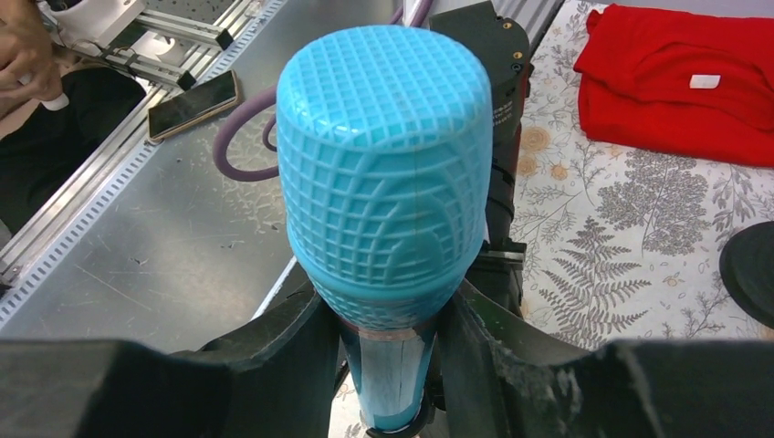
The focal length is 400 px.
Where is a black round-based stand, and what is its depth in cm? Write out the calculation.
Location: (748, 250)
Edge pixels: (746, 228), (746, 312)
Size in the image = 312 - 228 = 84 px
Physical size ≈ 8.2 cm
Depth = focal length * physical size / size in the image = 400 * 8.2 / 84 = 39.0 cm
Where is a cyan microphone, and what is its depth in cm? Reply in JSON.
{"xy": [385, 90], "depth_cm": 6.0}
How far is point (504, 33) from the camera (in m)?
0.196
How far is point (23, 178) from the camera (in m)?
0.700
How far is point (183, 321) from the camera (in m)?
0.483
